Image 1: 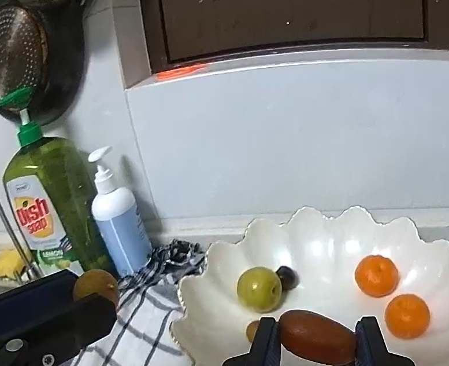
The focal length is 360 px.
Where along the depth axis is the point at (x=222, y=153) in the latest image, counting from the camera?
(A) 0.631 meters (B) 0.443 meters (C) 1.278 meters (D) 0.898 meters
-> B
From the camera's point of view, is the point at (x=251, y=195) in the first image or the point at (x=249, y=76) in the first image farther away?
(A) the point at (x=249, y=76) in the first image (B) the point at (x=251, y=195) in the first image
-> B
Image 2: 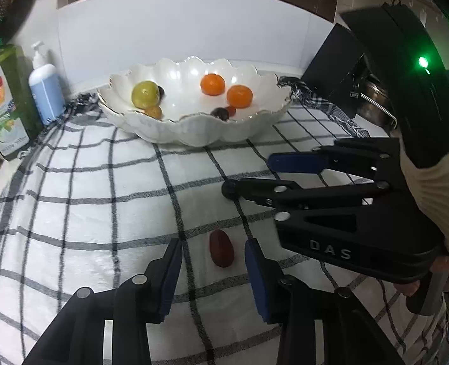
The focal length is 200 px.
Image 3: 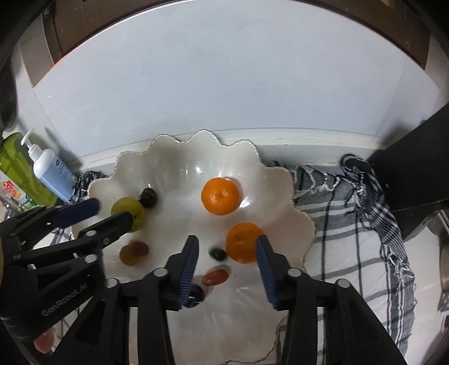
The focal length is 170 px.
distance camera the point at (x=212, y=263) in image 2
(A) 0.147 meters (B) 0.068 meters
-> A
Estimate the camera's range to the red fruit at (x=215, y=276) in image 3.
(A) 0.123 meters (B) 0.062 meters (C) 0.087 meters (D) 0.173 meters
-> D
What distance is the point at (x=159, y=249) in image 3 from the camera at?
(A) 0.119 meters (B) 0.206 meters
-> B
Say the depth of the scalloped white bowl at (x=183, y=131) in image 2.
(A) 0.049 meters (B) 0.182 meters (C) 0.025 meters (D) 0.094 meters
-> B
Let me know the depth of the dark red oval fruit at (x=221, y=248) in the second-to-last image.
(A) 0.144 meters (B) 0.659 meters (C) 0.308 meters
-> A
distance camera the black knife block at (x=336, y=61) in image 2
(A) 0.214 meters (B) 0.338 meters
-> B
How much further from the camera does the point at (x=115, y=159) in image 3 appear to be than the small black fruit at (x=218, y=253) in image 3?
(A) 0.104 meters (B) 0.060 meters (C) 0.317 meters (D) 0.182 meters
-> B
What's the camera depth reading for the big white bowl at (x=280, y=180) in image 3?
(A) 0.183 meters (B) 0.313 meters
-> A
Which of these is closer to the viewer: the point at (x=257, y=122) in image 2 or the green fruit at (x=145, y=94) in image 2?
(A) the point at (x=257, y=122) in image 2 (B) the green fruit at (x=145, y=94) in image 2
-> A
